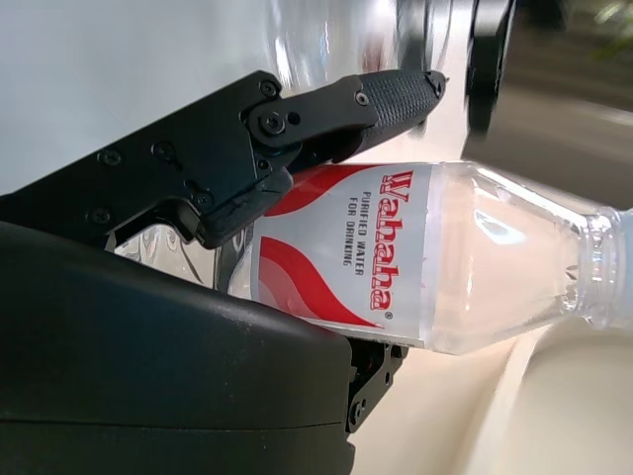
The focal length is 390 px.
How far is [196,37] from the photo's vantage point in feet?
0.605

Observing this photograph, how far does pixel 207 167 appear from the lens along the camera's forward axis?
7.5cm

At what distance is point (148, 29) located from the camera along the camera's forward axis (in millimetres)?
162

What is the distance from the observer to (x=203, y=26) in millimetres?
186

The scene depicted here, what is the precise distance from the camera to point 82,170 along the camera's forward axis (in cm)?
6.6

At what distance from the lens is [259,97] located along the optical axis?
0.083m

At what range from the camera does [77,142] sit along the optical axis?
0.503 ft
